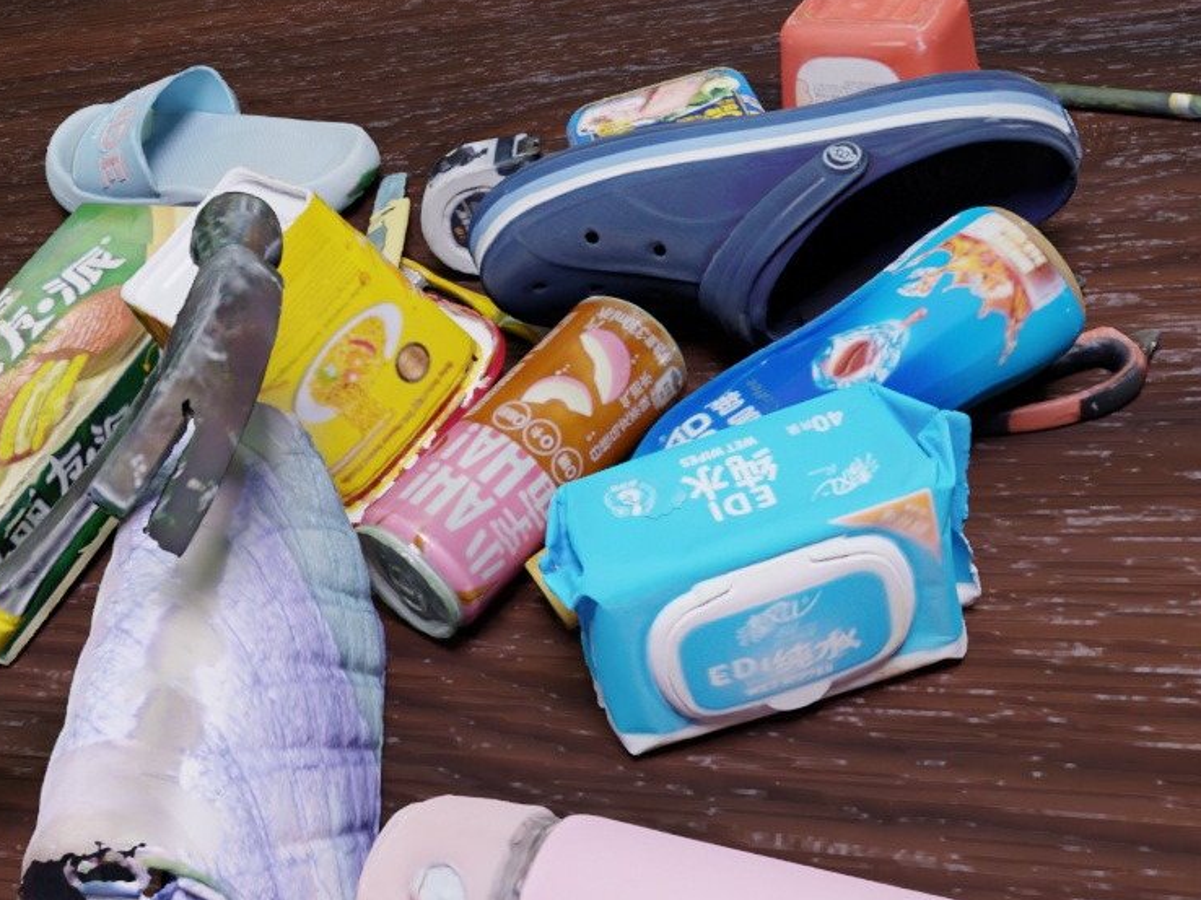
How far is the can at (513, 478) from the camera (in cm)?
58.3
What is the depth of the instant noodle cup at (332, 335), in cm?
61.8
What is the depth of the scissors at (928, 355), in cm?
61.1
